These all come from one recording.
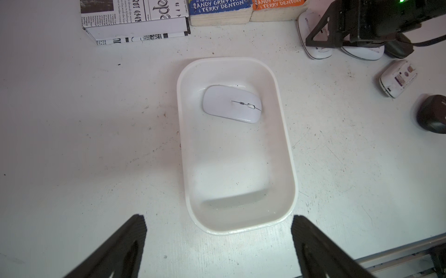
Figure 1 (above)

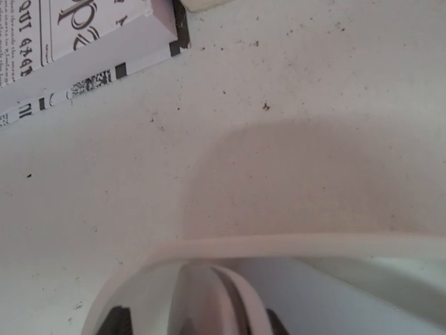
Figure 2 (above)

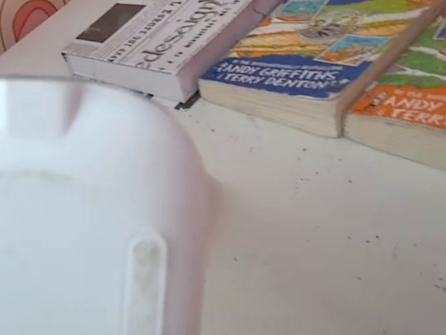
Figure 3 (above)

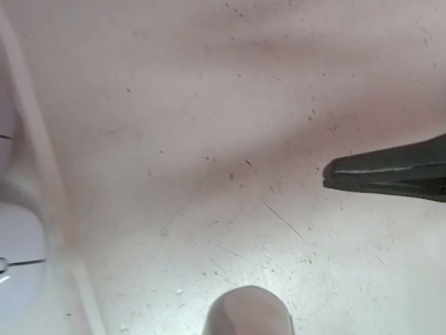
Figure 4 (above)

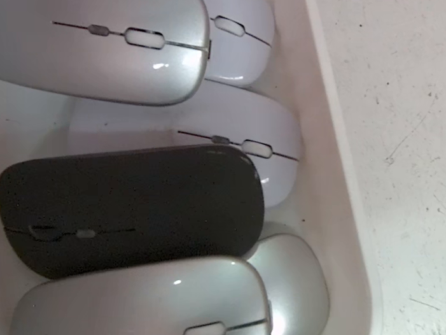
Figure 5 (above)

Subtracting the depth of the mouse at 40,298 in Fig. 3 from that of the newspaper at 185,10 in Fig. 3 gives 47.2 centimeters.
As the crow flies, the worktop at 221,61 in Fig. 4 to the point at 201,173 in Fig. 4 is 7.1 centimeters.
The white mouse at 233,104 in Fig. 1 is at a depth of 28.0 centimeters.
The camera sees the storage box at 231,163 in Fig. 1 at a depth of 28.4 centimeters.
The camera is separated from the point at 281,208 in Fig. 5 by 24.1 centimeters.
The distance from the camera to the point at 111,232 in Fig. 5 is 20.7 centimeters.
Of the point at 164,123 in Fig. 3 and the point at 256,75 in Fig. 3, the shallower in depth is the point at 164,123 in Fig. 3.
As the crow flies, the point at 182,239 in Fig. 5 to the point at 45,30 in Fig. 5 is 10.2 centimeters.
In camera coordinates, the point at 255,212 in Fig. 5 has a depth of 20.6 centimeters.
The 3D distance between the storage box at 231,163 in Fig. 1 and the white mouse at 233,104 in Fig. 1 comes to 10.1 centimeters.
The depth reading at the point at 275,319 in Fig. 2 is 9.1 centimeters.
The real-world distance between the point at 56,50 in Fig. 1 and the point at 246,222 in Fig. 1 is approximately 43.9 centimeters.
